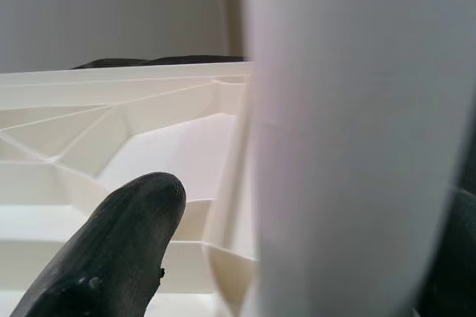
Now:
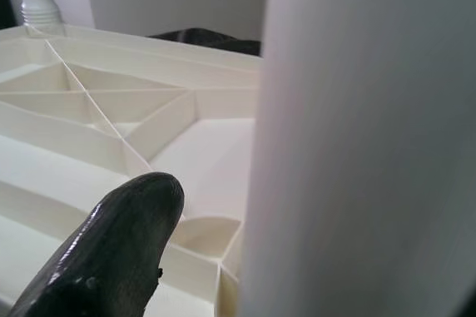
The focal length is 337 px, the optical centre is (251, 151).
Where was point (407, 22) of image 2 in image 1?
out of view
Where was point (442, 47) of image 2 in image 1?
out of view
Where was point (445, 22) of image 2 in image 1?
out of view
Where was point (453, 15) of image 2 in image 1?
out of view
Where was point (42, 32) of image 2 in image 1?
out of view
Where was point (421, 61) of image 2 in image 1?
out of view
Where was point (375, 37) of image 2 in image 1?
out of view
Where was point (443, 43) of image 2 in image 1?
out of view
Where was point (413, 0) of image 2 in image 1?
out of view
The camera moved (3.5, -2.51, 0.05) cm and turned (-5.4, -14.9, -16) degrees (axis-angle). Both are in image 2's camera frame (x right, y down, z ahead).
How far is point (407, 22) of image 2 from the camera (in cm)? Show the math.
Match in image 1: out of view, so can't triangulate
Depth by eye ≈ 6.3 cm
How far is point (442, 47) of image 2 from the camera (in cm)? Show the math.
Match in image 1: out of view, so can't triangulate
Depth by eye ≈ 5.9 cm
